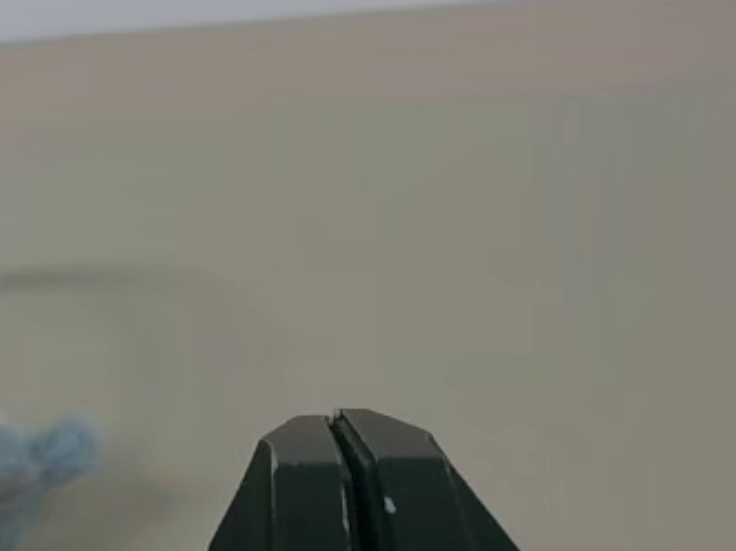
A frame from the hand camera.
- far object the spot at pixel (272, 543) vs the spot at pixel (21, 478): spot at pixel (21, 478)
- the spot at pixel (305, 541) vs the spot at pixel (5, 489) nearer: spot at pixel (305, 541)
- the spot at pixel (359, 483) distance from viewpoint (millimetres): 76
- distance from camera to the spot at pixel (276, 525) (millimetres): 70
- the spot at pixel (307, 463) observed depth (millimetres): 78
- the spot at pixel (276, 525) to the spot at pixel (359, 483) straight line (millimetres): 10
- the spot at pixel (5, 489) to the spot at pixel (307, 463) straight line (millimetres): 109
